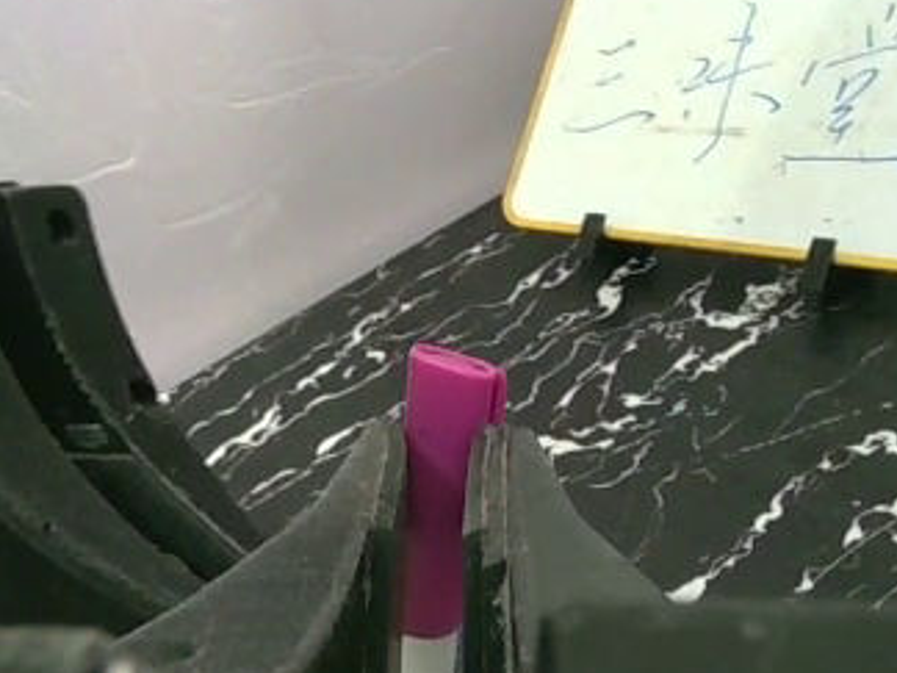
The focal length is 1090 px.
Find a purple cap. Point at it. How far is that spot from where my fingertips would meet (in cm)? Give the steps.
Where the fingertips would meet: pixel (449, 446), depth: about 14.9 cm
Purple cap: pixel (455, 389), depth: about 14.4 cm
Forward = object depth - fingertip depth = 14.4 - 14.9 = -0.5 cm
Right of the fingertips: about 0.1 cm
Down from the fingertips: about -0.8 cm
Total distance = sqrt(forward^2 + right^2 + down^2) = sqrt((-0.5)^2 + 0.1^2 + (-0.8)^2) = 0.9 cm
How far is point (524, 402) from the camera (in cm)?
61.3
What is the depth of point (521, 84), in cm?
82.9
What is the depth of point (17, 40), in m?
0.632
